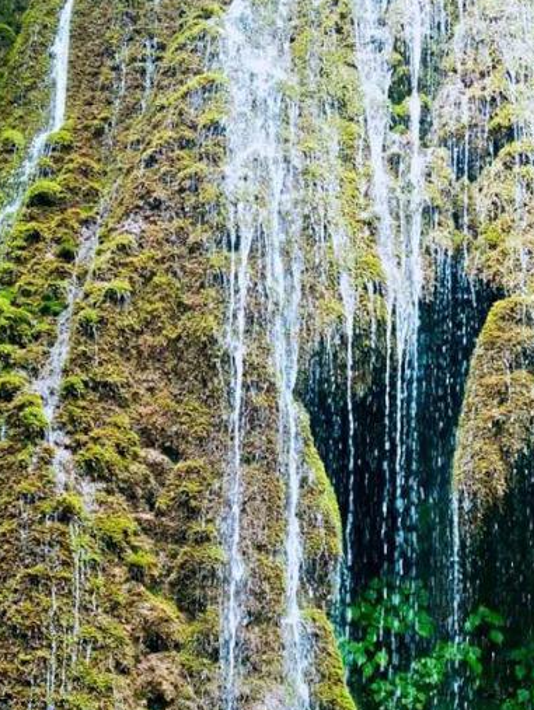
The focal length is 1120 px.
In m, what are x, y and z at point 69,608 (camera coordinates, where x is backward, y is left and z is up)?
(-6.30, 1.14, -1.46)

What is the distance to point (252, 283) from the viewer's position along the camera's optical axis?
8007 millimetres

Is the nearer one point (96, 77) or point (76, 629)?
point (76, 629)

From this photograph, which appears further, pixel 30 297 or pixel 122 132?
pixel 122 132

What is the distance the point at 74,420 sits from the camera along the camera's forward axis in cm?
712

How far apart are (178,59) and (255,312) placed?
3.01m

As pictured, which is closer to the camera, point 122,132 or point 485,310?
point 485,310

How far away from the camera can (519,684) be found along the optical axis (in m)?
7.44

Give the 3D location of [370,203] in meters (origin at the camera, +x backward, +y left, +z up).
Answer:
(-8.71, -0.79, 1.15)

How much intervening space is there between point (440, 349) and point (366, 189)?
1.42 metres

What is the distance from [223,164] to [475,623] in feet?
12.6

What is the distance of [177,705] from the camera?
6.33m

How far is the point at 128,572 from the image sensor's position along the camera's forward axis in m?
6.67

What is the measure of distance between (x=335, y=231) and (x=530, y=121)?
1886 millimetres

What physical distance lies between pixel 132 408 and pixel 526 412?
103 inches

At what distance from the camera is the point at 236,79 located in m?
9.32

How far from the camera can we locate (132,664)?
6351mm

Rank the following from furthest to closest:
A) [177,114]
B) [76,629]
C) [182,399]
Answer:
[177,114], [182,399], [76,629]

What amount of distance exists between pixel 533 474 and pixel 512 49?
3.95 meters

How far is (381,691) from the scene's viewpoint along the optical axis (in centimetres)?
752

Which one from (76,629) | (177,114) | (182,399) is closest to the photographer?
(76,629)

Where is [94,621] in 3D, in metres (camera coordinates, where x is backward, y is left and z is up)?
(-6.34, 1.00, -1.54)

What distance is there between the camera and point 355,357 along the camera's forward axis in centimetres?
786
